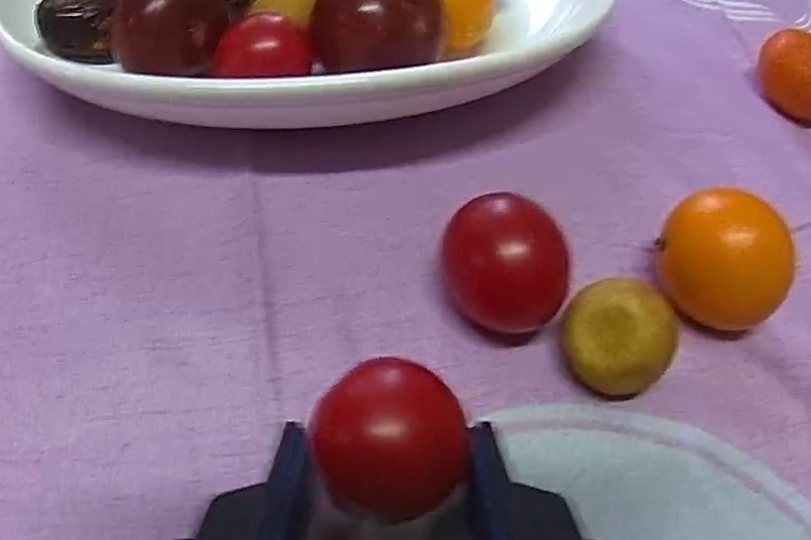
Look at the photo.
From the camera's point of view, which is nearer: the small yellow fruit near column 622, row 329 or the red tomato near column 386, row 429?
red tomato
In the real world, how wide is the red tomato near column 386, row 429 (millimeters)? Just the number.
28
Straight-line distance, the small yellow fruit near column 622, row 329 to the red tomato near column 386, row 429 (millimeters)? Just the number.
57
